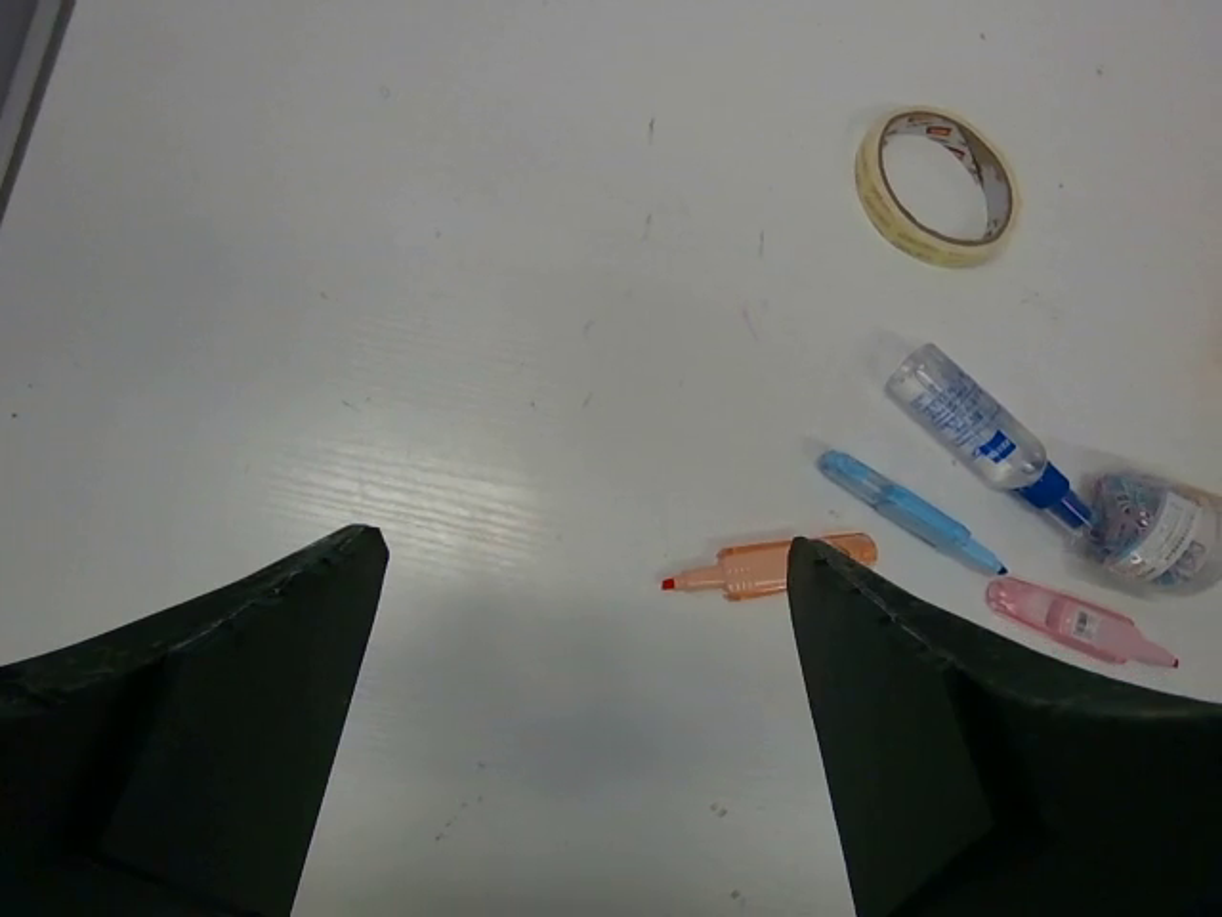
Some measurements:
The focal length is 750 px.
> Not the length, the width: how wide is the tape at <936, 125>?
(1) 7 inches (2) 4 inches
(2)
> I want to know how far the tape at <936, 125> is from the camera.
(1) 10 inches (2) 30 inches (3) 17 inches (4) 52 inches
(3)
